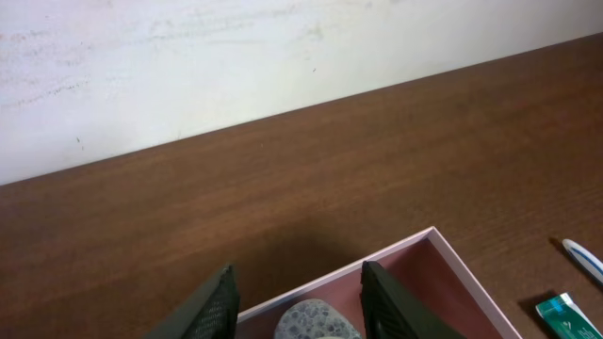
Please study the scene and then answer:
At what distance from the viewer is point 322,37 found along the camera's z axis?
0.328 meters

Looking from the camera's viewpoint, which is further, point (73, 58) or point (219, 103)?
point (219, 103)

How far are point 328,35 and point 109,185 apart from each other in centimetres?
28.4

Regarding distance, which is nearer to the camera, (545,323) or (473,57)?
(545,323)

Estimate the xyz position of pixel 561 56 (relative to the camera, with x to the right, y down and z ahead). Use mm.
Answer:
(390, -170, 456)

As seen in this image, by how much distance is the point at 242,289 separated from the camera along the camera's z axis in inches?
10.15

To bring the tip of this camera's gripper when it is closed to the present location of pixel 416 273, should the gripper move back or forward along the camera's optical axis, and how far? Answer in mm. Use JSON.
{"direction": "forward", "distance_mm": 110}

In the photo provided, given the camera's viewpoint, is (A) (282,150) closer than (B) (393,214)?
No

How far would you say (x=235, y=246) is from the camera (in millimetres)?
281

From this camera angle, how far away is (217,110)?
35.5cm

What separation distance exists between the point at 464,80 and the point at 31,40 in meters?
0.480

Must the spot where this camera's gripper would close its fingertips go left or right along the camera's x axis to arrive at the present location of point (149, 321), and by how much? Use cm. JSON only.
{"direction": "left", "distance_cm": 12.2}

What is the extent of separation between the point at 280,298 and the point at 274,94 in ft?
0.839

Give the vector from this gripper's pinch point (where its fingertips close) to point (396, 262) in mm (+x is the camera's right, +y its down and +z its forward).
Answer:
(64, 29, 110)

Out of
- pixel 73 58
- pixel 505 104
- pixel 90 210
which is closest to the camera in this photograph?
pixel 73 58

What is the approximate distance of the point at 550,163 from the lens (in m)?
0.335

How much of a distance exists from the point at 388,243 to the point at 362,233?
0.026 meters

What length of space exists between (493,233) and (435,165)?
0.289 ft

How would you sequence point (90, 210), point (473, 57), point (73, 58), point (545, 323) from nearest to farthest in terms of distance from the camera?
point (545, 323) → point (73, 58) → point (90, 210) → point (473, 57)

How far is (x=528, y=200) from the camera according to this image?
12.10 inches

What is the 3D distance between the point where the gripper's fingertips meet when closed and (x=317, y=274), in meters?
0.180

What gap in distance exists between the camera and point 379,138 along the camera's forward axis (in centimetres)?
36.1

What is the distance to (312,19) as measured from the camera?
308 mm

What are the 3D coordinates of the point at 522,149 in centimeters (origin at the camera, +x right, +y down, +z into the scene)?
(25.3, -2.3, 34.8)

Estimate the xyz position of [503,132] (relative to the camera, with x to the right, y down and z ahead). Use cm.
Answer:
(24.2, -4.5, 36.4)

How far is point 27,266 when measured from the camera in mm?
272

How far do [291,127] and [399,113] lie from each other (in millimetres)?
139
